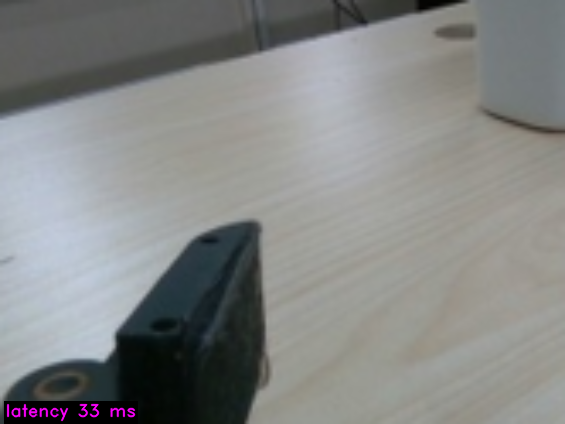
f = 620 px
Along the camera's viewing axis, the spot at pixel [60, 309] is 23.1cm out.
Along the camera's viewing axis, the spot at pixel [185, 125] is 37.7cm out.
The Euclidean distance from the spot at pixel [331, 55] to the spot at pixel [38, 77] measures 121.5cm.
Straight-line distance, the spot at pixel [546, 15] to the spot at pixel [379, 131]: 10.4cm.
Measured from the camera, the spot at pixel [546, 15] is 27.4cm away.
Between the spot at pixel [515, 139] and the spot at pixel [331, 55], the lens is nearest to the spot at pixel [515, 139].
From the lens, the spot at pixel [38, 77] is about 151.5cm away.
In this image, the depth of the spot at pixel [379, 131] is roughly 33.2cm.
